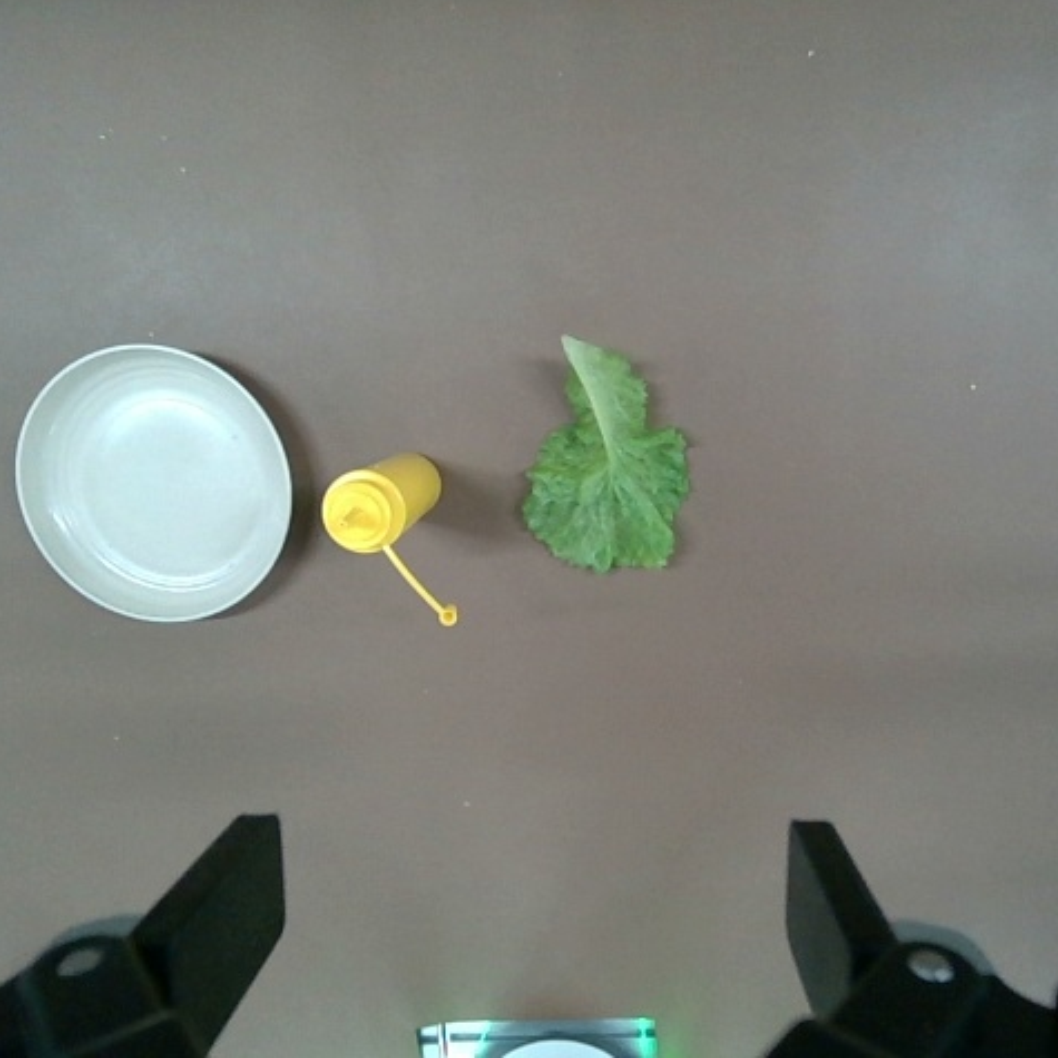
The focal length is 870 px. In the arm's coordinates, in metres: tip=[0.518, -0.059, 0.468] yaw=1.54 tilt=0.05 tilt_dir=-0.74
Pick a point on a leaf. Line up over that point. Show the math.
Leaf: at (606, 477)
Going straight down, the gripper lands at: (600, 512)
Error right in the image ≈ 0.005 m
Error up in the image ≈ 0.025 m
Image right, in the arm's axes = (cos(yaw), sin(yaw)) = (cos(1.54), sin(1.54)) = (0.031, 1.000)
Image up, in the arm's axes = (-sin(yaw), cos(yaw)) = (-1.000, 0.031)
Move = error right × image right + error up × image up = 0.005 × (0.031, 1.000) + 0.025 × (-1.000, 0.031) = (-0.025, 0.006) m
Target = tip + move = (0.518, -0.059) + (-0.025, 0.006) = (0.493, -0.053) m
Length of the move = √((-0.025)² + 0.006²) = 0.026 m
Lined up before the move (within 0.02 m)? 0.026 ≥ 0.02, so no
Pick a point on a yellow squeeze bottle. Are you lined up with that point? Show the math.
Yellow squeeze bottle: at (375, 502)
Going straight down, the gripper lands at: (600, 512)
Error right in the image ≈ -0.122 m
Error up in the image ≈ 0.024 m
Image right, in the arm's axes = (cos(yaw), sin(yaw)) = (cos(1.54), sin(1.54)) = (0.031, 1.000)
Image up, in the arm's axes = (-sin(yaw), cos(yaw)) = (-1.000, 0.031)
Move = error right × image right + error up × image up = -0.122 × (0.031, 1.000) + 0.024 × (-1.000, 0.031) = (-0.028, -0.121) m
Target = tip + move = (0.518, -0.059) + (-0.028, -0.121) = (0.490, -0.180) m
Length of the move = √((-0.028)² + (-0.121)²) = 0.124 m
Lined up (within 0.02 m)? 0.124 ≥ 0.02, so no
